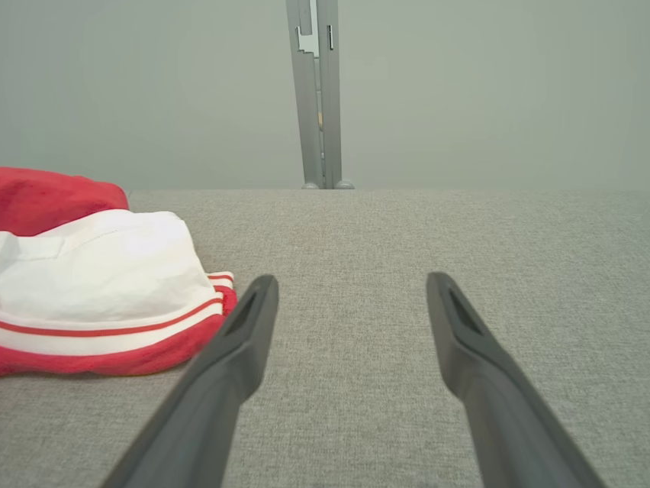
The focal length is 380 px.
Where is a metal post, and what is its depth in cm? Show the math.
Location: (307, 81)
Opposite edges: (294, 86), (339, 83)
Size in the image = sqrt((339 - 294)^2 + (86 - 83)^2) = 45 px
Physical size ≈ 7.7 cm
Depth = focal length * physical size / size in the image = 380 * 7.7 / 45 = 65.0 cm
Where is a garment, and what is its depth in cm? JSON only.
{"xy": [78, 286], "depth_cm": 21.8}
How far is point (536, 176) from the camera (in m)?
0.71
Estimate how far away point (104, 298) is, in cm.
21.4
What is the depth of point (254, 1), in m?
0.58
